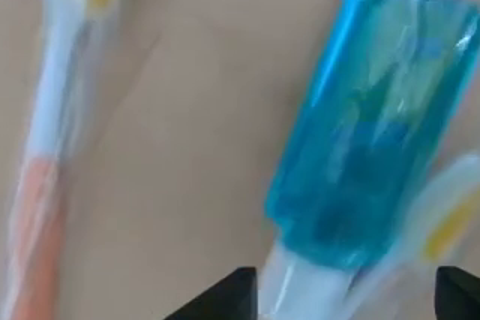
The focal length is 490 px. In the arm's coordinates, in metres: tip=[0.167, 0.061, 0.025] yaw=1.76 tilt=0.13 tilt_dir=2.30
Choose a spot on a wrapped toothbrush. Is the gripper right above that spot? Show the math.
Wrapped toothbrush: at (426, 230)
Spot straight below the gripper: (326, 241)
Gap right in the picture ≈ 0.032 m
Gap up in the picture ≈ -0.001 m
Picture right, in the arm's axes = (cos(yaw), sin(yaw)) = (cos(1.76), sin(1.76)) = (-0.188, 0.982)
Picture up, in the arm's axes = (-sin(yaw), cos(yaw)) = (-0.982, -0.188)
Move = gap right * picture right + gap up * picture up = 0.032 * (-0.188, 0.982) + (-0.001) * (-0.982, -0.188) = (-0.005, 0.032) m
Goal = tip + move = (0.167, 0.061) + (-0.005, 0.032) = (0.162, 0.093) m
Distance to move = sqrt((-0.005)^2 + 0.032^2) = 0.032 m
Lined up (within 0.02 m)? 0.032 >= 0.02, so no
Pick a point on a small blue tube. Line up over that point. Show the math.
Small blue tube: at (372, 119)
Spot straight below the gripper: (326, 241)
Gap right in the picture ≈ 0.011 m
Gap up in the picture ≈ 0.033 m
Picture right, in the arm's axes = (cos(yaw), sin(yaw)) = (cos(1.76), sin(1.76)) = (-0.188, 0.982)
Picture up, in the arm's axes = (-sin(yaw), cos(yaw)) = (-0.982, -0.188)
Move = gap right * picture right + gap up * picture up = 0.011 * (-0.188, 0.982) + 0.033 * (-0.982, -0.188) = (-0.034, 0.005) m
Goal = tip + move = (0.167, 0.061) + (-0.034, 0.005) = (0.133, 0.066) m
Distance to move = sqrt((-0.034)^2 + 0.005^2) = 0.034 m
Lined up already (within 0.02 m)? 0.034 >= 0.02, so no
